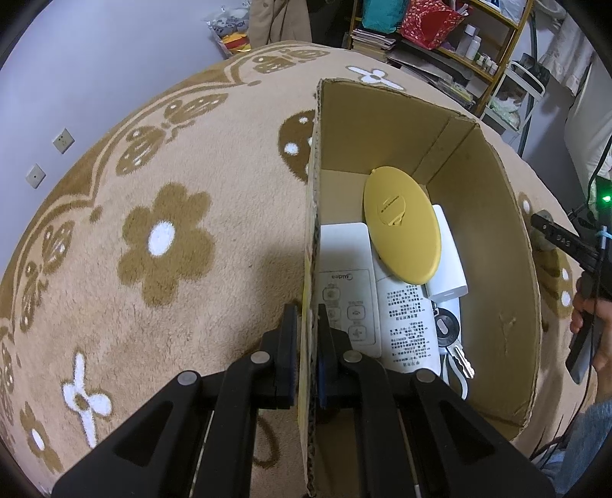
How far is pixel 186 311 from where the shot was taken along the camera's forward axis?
0.580 ft

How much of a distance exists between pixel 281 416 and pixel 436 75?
4.029ft

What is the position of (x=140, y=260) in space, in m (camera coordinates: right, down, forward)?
(-0.158, 0.010, 0.190)

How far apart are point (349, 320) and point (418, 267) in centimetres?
5.8

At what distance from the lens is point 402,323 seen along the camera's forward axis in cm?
14.1

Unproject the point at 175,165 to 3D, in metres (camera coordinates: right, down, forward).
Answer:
(-0.148, -0.099, 0.234)

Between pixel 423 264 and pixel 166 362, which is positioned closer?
pixel 423 264

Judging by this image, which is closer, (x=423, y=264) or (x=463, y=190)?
(x=423, y=264)

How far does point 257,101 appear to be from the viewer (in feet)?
0.92

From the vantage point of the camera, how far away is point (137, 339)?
0.16m

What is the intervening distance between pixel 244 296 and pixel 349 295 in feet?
0.27

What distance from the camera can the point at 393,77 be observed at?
1.143 feet

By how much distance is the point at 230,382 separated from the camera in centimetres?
6.5

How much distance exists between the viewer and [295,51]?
389 mm

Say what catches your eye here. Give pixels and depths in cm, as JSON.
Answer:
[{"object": "white remote panel", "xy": [344, 276], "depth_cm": 16.9}, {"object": "white printed sheet", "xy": [409, 318], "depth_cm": 14.1}, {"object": "yellow oval lid", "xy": [401, 225], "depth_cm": 15.2}, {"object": "open cardboard box", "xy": [493, 245], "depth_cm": 13.8}, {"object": "white adapter", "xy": [446, 285], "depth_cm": 13.4}]

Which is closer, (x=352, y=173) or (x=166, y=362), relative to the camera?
(x=166, y=362)

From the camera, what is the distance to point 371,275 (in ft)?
0.55

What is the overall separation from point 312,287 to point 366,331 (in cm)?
7.8
